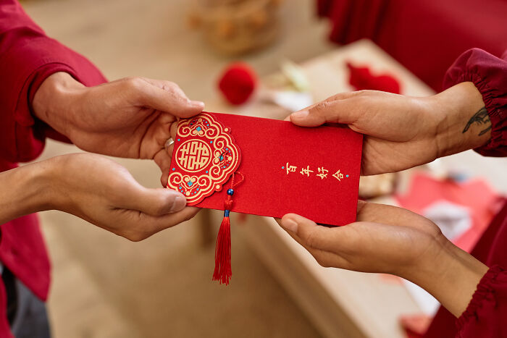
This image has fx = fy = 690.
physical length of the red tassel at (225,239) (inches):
4
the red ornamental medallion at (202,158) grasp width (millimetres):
61
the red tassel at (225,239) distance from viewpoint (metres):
0.63
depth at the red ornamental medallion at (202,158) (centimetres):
64
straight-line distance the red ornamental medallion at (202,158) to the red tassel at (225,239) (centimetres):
8
